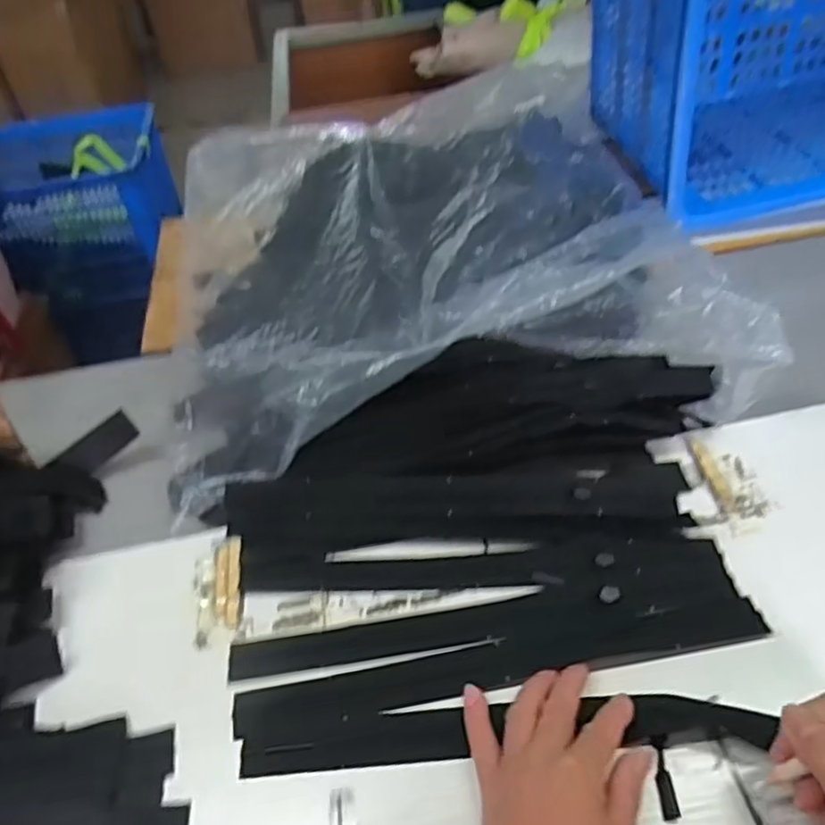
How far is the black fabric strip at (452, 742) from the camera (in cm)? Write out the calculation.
Opposite edges: (241, 745), (776, 719)
Real span ~ 32.8 cm
Apparent span = sqrt((776 - 241)**2 + (745 - 719)**2) = 536 px
Focal length ~ 660 px
Distance from the camera = focal length * real span / apparent span = 660 * 32.8 / 536 = 40.4 cm
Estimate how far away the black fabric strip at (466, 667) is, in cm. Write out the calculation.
Opposite edges: (234, 718), (755, 610)
Real span ~ 34.9 cm
Apparent span = sqrt((755 - 234)**2 + (718 - 610)**2) = 532 px
Distance from the camera = focal length * real span / apparent span = 660 * 34.9 / 532 = 43.3 cm
